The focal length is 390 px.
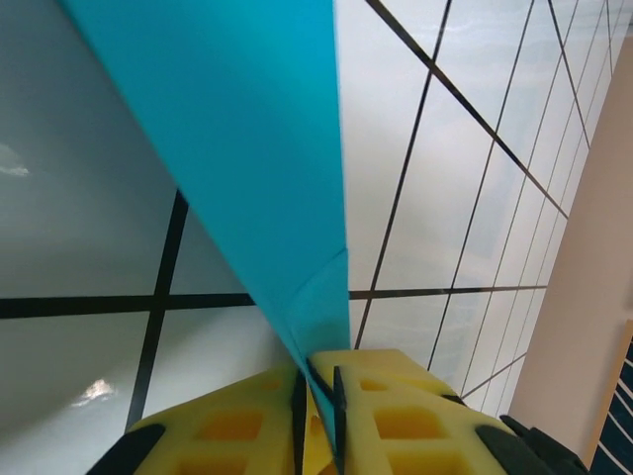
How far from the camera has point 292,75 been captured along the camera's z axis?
10.2cm

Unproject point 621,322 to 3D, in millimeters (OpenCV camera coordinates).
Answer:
(441, 118, 556)

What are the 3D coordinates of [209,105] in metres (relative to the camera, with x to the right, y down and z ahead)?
(-0.023, -0.030, 0.087)

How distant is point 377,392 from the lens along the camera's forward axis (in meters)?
0.076

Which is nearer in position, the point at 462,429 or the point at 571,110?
the point at 462,429

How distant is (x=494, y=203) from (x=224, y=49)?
9.40 inches

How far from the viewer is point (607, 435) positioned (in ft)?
1.828

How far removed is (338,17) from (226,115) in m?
0.053

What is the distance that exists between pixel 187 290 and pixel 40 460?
4.6 cm

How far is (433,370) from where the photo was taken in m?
0.264

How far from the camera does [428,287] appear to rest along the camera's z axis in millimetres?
220

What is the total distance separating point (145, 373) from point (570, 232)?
0.661 m

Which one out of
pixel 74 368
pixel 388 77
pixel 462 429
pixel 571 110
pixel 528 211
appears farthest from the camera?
pixel 571 110

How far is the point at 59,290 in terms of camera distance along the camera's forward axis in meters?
0.077

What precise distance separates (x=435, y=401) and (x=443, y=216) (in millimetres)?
153

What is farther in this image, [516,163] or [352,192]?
[516,163]

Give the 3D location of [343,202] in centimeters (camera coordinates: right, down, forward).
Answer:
(1.0, -1.3, 13.8)

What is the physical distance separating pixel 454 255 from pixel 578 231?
470mm

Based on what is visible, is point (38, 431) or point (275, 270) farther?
point (275, 270)

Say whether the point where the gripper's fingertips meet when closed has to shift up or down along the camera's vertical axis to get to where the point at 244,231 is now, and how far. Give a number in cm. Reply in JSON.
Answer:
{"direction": "up", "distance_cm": 3.6}

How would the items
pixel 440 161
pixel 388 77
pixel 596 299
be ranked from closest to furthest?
pixel 388 77 < pixel 440 161 < pixel 596 299

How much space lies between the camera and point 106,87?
0.243ft

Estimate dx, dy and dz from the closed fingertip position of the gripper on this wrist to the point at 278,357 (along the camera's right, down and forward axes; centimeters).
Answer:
(-1.4, 0.6, 4.1)

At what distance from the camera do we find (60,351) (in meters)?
0.080

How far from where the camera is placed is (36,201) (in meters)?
0.070

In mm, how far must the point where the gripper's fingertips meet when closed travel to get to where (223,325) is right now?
34

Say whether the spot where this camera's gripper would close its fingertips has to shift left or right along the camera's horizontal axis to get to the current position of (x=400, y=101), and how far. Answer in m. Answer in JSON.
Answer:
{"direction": "right", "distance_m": 0.032}
